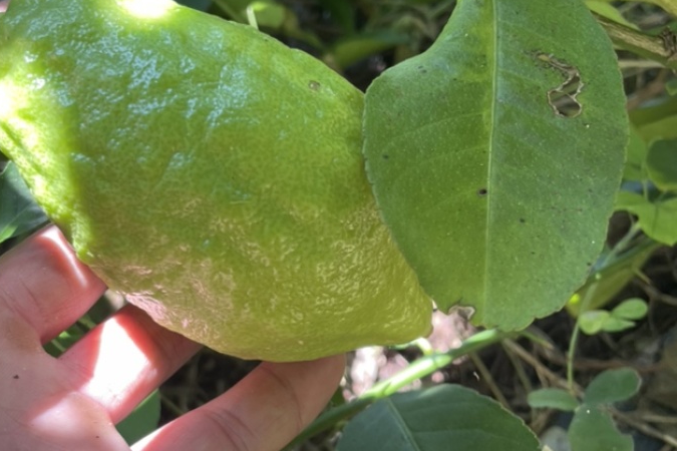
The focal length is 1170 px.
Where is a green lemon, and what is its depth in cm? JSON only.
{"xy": [198, 171], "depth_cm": 25.4}
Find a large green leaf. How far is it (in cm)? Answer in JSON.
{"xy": [499, 142], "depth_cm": 24.2}
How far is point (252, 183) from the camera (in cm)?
25.5
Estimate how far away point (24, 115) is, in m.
0.267
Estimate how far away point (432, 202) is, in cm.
23.9
